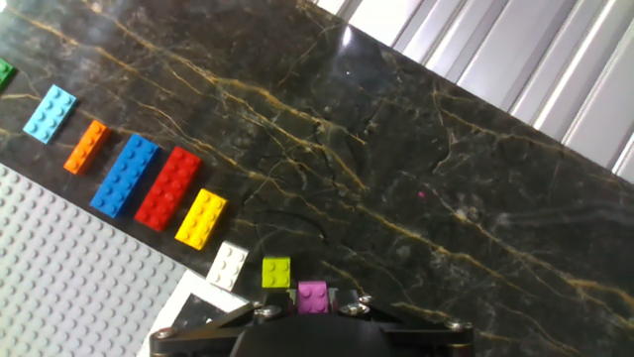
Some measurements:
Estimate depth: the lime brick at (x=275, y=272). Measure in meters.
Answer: 0.263
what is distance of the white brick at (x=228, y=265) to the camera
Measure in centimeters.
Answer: 26.2
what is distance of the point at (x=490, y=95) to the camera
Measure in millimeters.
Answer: 289
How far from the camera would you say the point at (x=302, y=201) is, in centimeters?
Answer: 27.5
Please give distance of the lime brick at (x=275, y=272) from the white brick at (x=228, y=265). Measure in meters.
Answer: 0.028
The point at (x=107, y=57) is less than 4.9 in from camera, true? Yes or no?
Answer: No.
